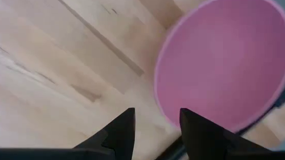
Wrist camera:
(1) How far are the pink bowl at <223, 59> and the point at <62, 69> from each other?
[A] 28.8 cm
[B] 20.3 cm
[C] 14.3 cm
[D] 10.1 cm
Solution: B
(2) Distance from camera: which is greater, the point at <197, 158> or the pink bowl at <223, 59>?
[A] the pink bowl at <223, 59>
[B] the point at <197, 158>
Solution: A
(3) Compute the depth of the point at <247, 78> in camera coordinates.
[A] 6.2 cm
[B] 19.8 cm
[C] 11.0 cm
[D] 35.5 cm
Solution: B
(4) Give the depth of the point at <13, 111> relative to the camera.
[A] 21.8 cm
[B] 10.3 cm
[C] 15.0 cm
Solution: A
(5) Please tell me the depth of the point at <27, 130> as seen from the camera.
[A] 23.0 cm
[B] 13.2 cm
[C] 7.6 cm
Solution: A
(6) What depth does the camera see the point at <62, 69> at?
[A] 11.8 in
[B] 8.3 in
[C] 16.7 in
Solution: B
